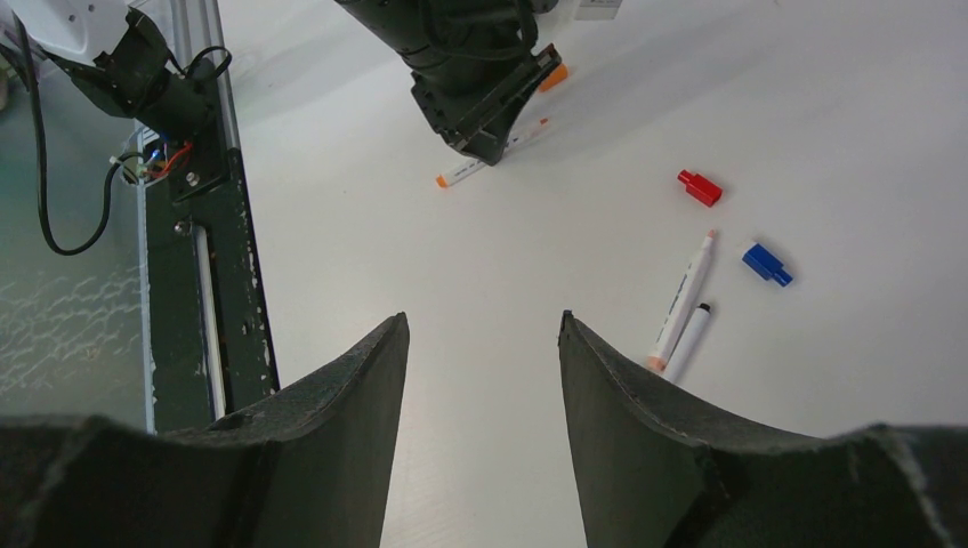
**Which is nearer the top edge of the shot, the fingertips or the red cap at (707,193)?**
the red cap at (707,193)

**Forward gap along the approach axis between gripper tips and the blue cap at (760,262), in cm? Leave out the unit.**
13.6

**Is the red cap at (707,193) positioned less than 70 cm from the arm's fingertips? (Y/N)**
Y

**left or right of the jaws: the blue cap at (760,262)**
right

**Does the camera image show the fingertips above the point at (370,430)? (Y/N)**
Y

